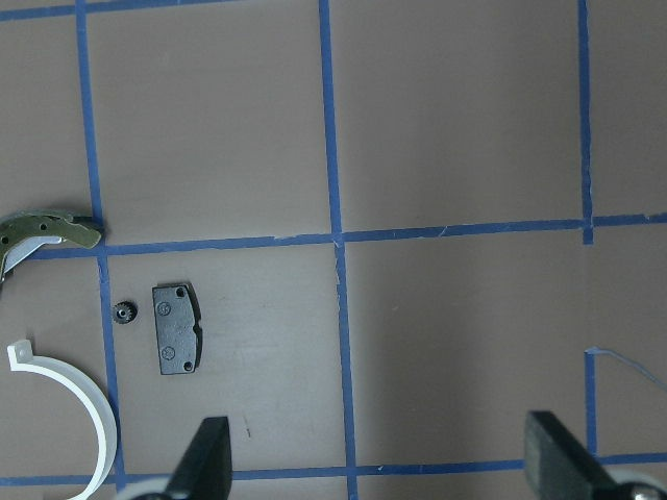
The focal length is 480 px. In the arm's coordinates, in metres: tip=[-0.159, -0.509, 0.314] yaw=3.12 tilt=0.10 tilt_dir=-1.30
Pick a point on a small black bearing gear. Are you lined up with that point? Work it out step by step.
Small black bearing gear: pixel (123, 313)
Going straight down, the gripper lands at: (361, 303)
Offset right in the image ≈ -0.239 m
Offset up in the image ≈ -0.004 m
Image right, in the arm's axes = (cos(yaw), sin(yaw)) = (cos(3.12), sin(3.12)) = (-1.000, 0.022)
Image up, in the arm's axes = (-sin(yaw), cos(yaw)) = (-0.022, -1.000)
Move = offset right * image right + offset up * image up = -0.239 * (-1.000, 0.022) + (-0.004) * (-0.022, -1.000) = (0.239, -0.001) m
Goal = tip + move = (-0.159, -0.509) + (0.239, -0.001) = (0.080, -0.510) m
Length of the move = sqrt(0.239^2 + (-0.001)^2) = 0.239 m
Lined up (within 0.02 m)? 0.239 >= 0.02, so no
